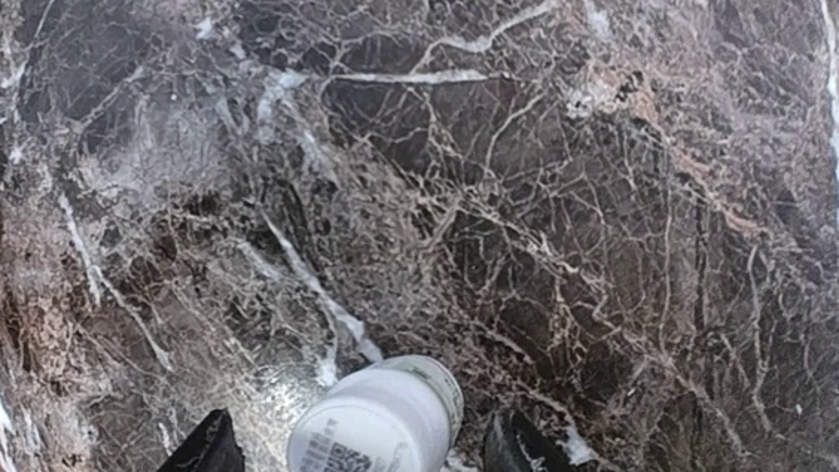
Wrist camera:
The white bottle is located 1.6 cm from the end effector's fingertips.
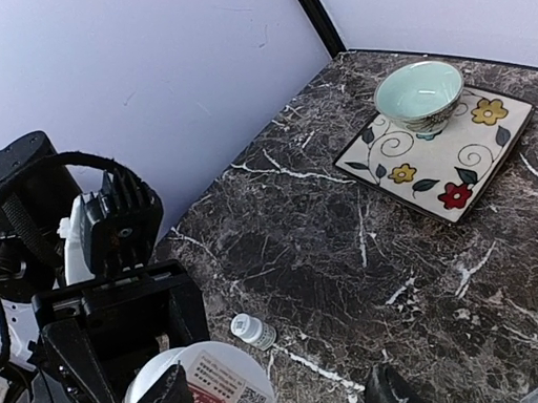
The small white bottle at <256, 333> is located 28.5 cm from the end effector's fingertips.
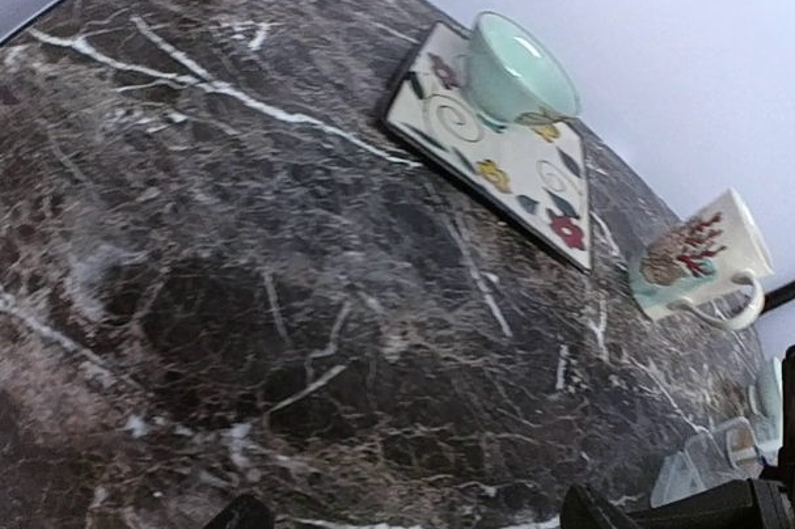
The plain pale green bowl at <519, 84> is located 30.1 cm from the end effector's fingertips.
